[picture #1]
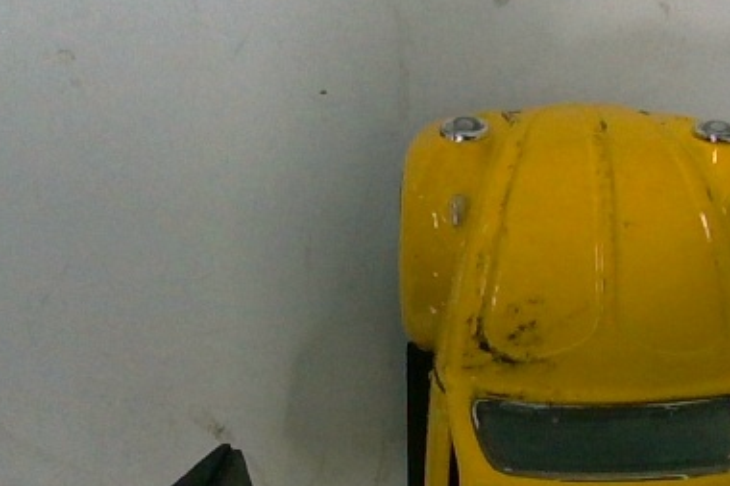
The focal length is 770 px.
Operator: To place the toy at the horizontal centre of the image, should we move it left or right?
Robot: left
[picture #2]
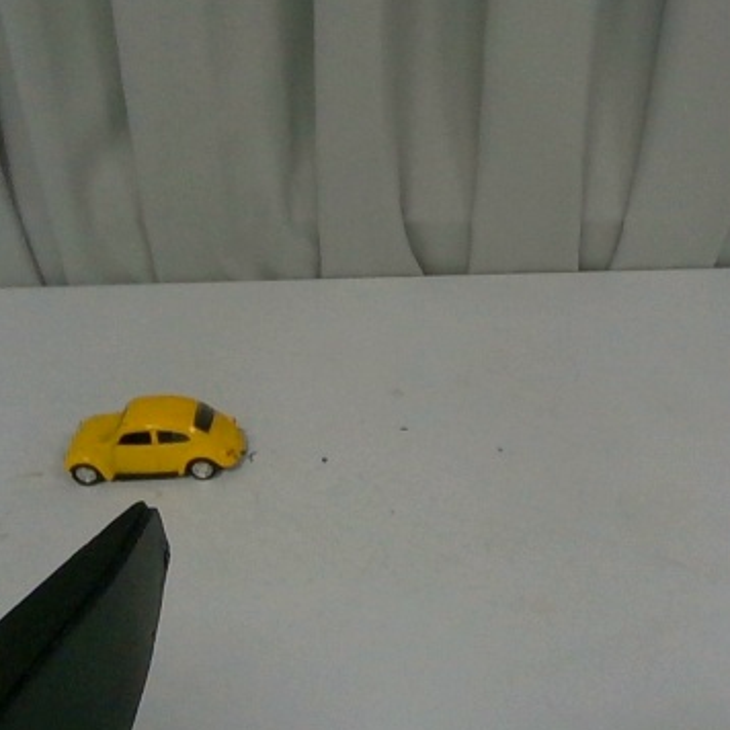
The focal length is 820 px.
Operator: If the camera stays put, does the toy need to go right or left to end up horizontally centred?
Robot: right
